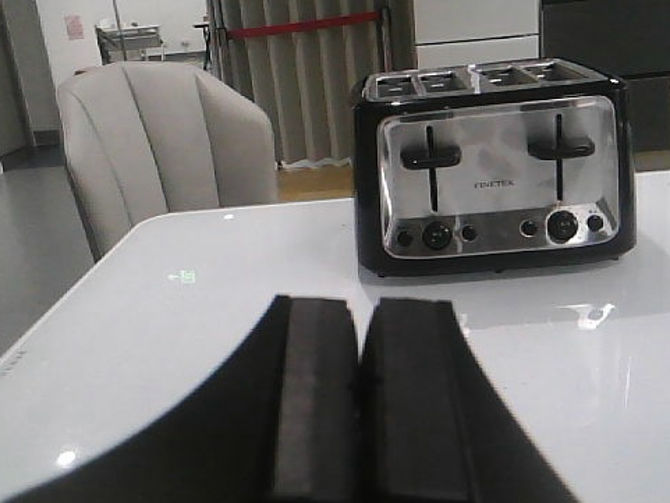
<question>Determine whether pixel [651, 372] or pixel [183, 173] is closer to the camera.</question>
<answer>pixel [651, 372]</answer>
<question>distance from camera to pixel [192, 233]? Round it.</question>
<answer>86 centimeters</answer>
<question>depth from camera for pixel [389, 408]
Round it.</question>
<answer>9 centimeters</answer>
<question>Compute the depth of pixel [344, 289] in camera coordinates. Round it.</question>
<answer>66 centimeters</answer>
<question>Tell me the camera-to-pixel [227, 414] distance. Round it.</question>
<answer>8 centimeters</answer>
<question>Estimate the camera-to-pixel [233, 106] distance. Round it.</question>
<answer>163 centimeters</answer>
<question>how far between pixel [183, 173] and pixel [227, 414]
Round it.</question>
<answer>159 centimeters</answer>
